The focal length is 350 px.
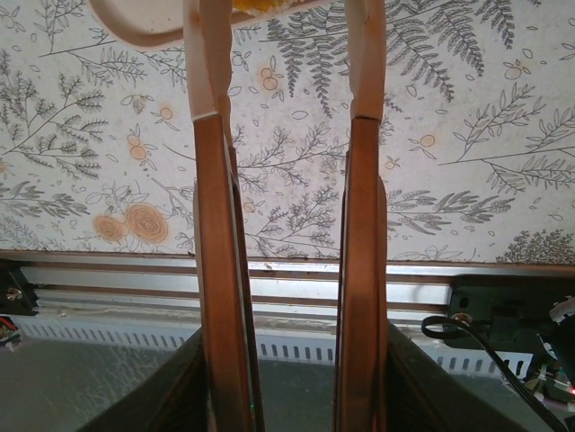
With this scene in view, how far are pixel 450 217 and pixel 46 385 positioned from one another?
55.5cm

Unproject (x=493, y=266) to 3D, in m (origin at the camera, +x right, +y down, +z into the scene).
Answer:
(0.152, 0.035, 0.257)

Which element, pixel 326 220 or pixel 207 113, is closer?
pixel 207 113

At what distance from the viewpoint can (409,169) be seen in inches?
9.14

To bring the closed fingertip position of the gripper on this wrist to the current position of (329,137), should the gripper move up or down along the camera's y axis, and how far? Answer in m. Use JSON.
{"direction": "up", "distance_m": 0.086}

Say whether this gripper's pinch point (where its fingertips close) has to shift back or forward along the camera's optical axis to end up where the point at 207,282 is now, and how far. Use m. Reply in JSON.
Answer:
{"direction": "back", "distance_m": 0.021}

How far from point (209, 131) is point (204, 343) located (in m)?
0.047

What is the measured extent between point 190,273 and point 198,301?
0.033 metres

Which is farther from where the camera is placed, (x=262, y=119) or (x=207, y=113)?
(x=262, y=119)

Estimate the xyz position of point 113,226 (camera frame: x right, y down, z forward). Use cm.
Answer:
(-15.5, 0.6, 30.7)

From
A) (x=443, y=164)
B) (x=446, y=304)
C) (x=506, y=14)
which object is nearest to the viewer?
(x=506, y=14)

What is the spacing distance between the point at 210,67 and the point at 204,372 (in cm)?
6.9

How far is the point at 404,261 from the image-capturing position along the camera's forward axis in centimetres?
27.2

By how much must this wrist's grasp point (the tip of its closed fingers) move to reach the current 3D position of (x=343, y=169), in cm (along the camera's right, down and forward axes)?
(3.6, -6.6, 14.5)

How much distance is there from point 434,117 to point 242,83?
121 millimetres

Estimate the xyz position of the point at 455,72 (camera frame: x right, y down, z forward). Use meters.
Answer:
(0.095, -0.083, 0.197)

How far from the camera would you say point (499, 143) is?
0.213 m

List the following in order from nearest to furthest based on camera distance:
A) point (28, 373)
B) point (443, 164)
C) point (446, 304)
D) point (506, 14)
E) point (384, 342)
1. point (384, 342)
2. point (506, 14)
3. point (443, 164)
4. point (446, 304)
5. point (28, 373)

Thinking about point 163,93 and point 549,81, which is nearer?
point 549,81

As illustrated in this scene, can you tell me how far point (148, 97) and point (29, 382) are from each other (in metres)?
0.477

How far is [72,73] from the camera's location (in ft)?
0.785

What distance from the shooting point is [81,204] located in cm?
30.1

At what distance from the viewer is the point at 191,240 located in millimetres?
300

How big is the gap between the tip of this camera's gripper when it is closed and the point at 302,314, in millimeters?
229

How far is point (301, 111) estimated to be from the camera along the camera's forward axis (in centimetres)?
22.5

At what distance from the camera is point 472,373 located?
0.318m

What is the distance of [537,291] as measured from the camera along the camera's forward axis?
0.254 metres
